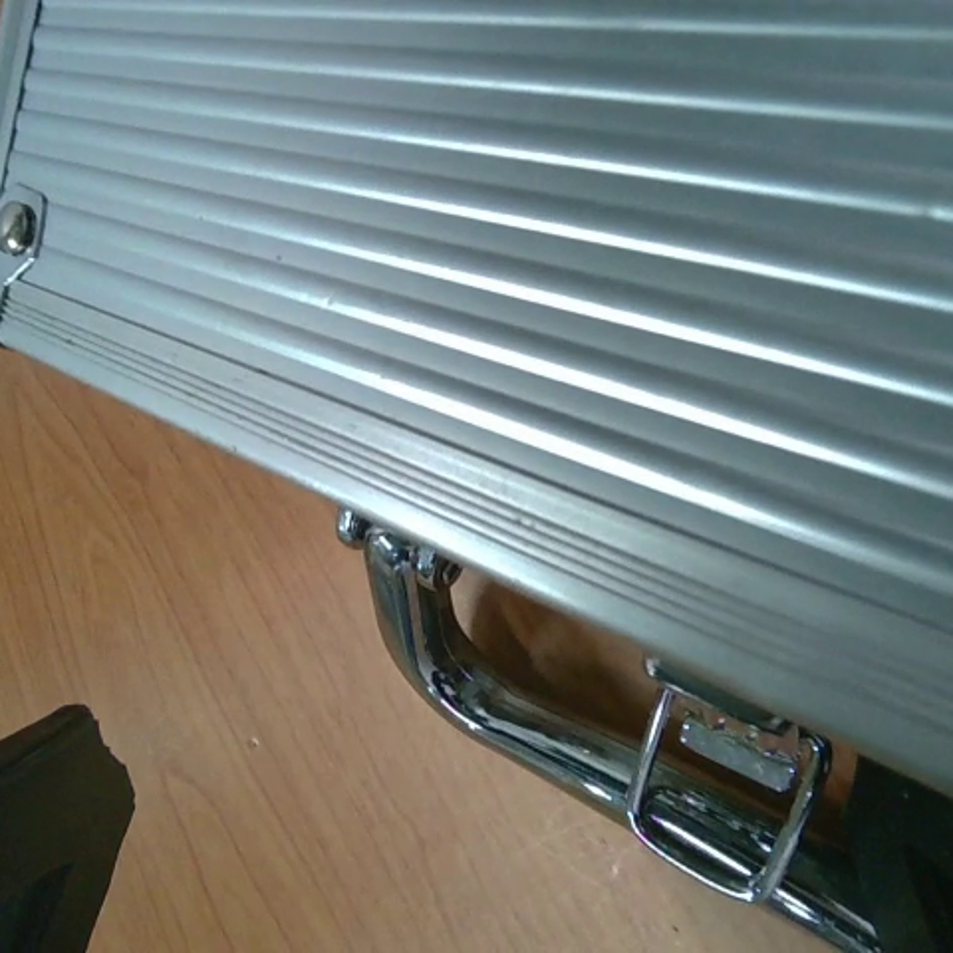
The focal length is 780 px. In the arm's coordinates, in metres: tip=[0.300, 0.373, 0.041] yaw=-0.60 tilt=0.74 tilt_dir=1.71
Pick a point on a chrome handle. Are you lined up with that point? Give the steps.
Chrome handle: at (699, 828)
Where the gripper would land, going straight down: (557, 717)
Offset right in the picture ≈ 0.022 m
Offset up in the picture ≈ -0.011 m
Picture right, in the arm's axes = (cos(yaw), sin(yaw)) = (cos(-0.60), sin(-0.60)) = (0.825, -0.565)
Picture up, in the arm's axes = (-sin(yaw), cos(yaw)) = (0.565, 0.825)
Move = offset right × picture right + offset up × picture up = 0.022 × (0.825, -0.565) + (-0.011) × (0.565, 0.825) = (0.012, -0.022) m
Goal = tip + move = (0.300, 0.373) + (0.012, -0.022) = (0.312, 0.351) m
Length of the move = √(0.012² + (-0.022)²) = 0.025 m
Lined up (within 0.02 m)? 0.025 ≥ 0.02, so no
